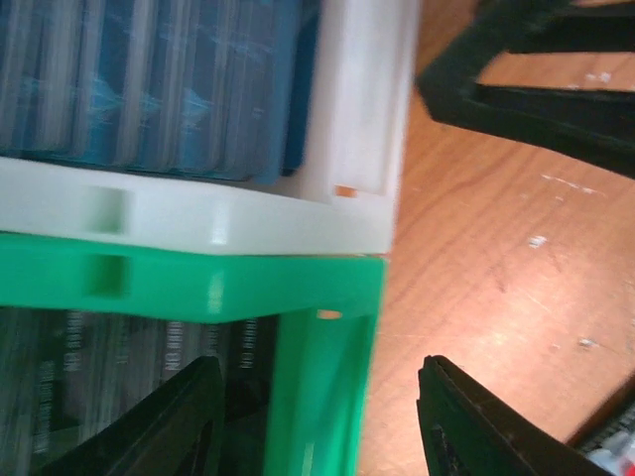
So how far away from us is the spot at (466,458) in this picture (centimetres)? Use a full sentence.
The camera sees the spot at (466,458) at a depth of 7 centimetres.
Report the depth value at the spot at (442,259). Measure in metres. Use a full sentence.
The camera sees the spot at (442,259) at a depth of 0.14 metres.
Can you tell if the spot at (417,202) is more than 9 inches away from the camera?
No.
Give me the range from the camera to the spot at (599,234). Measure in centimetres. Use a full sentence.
The estimated depth of the spot at (599,234) from the camera is 15 centimetres.
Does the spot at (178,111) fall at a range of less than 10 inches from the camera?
Yes.
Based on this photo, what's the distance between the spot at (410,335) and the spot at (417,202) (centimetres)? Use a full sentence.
The distance of the spot at (410,335) from the spot at (417,202) is about 5 centimetres.
